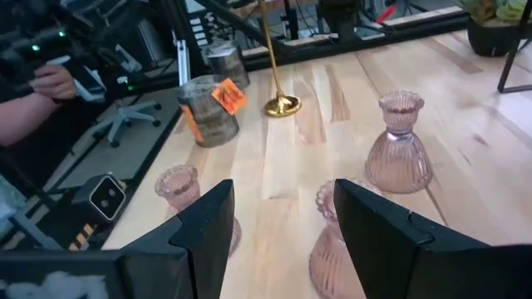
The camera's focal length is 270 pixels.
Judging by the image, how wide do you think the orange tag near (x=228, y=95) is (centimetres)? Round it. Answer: Approximately 4cm.
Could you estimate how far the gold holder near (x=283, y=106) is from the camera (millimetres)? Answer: Maybe 468mm.
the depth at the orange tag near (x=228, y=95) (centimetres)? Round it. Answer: Roughly 40cm.
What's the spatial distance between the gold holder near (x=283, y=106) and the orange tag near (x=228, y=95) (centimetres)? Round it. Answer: Approximately 11cm.
